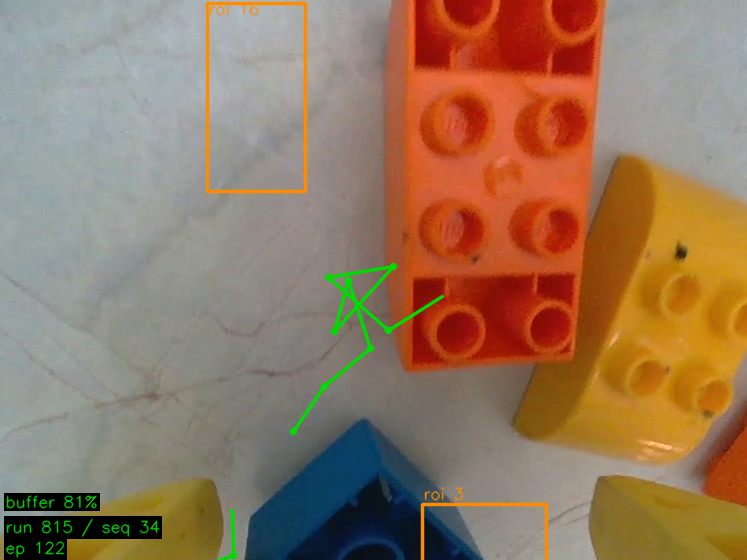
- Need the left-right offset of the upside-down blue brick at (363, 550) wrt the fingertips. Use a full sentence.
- The off-center distance of the upside-down blue brick at (363, 550) from the gripper centerline is 0.3 inches left.
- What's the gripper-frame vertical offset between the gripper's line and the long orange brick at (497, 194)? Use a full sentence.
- Relative to where the jaws point in the wrist view, the long orange brick at (497, 194) is 2.1 inches up.
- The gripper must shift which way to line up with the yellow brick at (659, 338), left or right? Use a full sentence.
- In the photo, the yellow brick at (659, 338) is found to the right of the gripper.
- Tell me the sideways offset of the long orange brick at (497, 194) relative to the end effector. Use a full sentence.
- With respect to the gripper tips, the lateral displacement of the long orange brick at (497, 194) is 0.6 inches right.
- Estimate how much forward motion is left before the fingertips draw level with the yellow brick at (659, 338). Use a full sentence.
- Along where the gripper points, the separation between its tips and the yellow brick at (659, 338) is 0.6 inches.
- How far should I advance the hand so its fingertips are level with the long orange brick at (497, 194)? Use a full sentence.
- The approach depth from the fingertips to the long orange brick at (497, 194) is about 0.4 inches.
